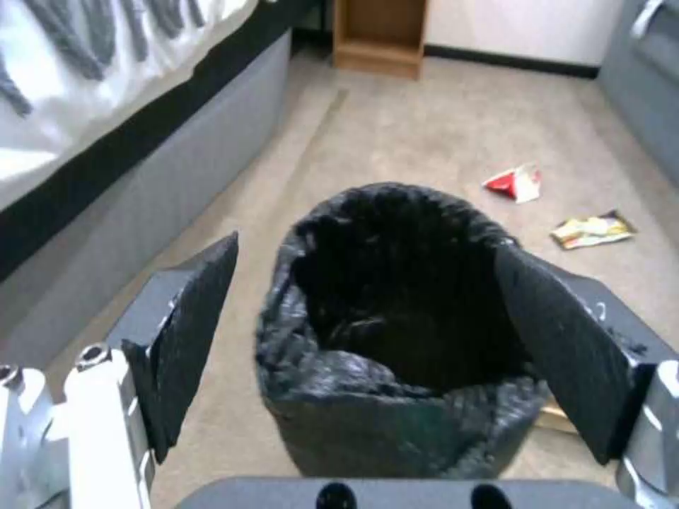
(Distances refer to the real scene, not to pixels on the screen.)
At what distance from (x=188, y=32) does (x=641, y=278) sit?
39.98 inches

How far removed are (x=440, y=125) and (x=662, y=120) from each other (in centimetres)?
69.2

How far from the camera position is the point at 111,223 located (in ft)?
1.95

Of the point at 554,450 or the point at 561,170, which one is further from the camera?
the point at 561,170

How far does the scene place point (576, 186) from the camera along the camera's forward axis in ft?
3.36

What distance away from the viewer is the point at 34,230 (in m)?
0.43

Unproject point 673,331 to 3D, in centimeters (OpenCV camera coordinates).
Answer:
(66.9, 11.8, 68.0)

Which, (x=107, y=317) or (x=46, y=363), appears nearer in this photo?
(x=46, y=363)

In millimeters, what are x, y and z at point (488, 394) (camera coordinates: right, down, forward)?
(114, 81, 261)

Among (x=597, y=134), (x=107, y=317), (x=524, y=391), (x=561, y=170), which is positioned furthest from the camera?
(x=597, y=134)

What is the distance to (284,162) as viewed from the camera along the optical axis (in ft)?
3.40

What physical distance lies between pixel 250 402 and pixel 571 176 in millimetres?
1065

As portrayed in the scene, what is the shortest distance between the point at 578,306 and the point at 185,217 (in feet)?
2.67

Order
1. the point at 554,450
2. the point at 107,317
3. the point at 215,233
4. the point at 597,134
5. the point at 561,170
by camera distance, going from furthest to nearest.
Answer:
the point at 597,134 > the point at 561,170 > the point at 215,233 > the point at 107,317 > the point at 554,450

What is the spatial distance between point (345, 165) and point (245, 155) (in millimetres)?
293

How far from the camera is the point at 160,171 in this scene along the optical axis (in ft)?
2.21

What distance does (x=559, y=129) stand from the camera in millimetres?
1277

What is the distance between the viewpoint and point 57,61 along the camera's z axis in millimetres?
374

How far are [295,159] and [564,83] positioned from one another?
1383mm

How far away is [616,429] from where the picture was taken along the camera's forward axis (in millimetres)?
83

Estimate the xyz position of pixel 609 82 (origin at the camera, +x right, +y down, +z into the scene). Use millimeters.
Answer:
(1188, -560, 1493)

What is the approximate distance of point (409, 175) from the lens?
1020mm

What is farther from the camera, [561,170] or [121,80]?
[561,170]
